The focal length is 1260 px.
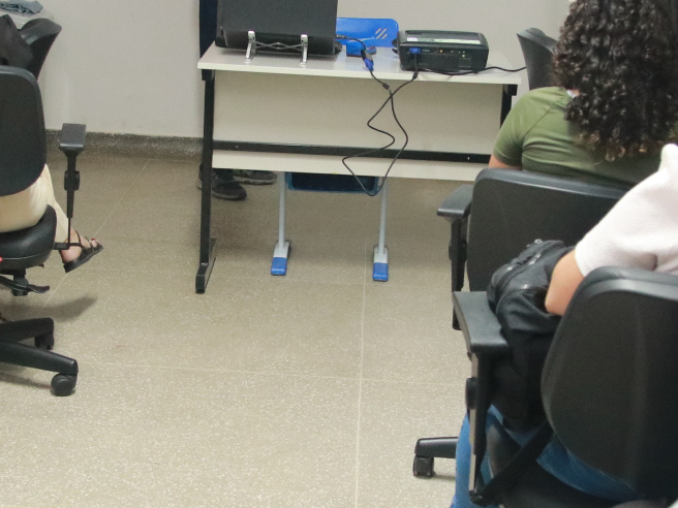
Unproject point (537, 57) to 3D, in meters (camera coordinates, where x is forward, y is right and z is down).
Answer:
(3.61, 0.56, -0.56)

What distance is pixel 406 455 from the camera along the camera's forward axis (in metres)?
2.95

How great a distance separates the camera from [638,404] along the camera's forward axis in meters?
1.56

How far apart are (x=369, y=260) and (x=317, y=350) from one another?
872 millimetres

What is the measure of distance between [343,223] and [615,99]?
8.34 ft

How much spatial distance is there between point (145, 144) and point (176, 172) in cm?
41

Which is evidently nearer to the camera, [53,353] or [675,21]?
[675,21]

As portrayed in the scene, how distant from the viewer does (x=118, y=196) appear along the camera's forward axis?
4.95 metres

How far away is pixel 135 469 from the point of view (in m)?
2.80

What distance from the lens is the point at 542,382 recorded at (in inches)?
65.8

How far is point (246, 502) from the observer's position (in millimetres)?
2694

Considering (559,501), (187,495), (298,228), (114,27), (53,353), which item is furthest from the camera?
(114,27)

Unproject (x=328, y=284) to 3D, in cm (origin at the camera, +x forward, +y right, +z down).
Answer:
(410, -4, 10)

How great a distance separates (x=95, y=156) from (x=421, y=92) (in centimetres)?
200

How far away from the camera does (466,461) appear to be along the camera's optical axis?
2156mm

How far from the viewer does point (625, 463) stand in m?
1.61

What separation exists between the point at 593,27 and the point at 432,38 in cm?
165

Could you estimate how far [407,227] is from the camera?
15.7ft

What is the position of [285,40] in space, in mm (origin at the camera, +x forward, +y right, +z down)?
(3959, -168, -672)

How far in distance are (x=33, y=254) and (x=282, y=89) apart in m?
1.22

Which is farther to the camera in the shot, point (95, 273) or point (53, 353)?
point (95, 273)

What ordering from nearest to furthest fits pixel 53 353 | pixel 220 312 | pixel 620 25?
pixel 620 25, pixel 53 353, pixel 220 312

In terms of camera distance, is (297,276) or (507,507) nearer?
(507,507)
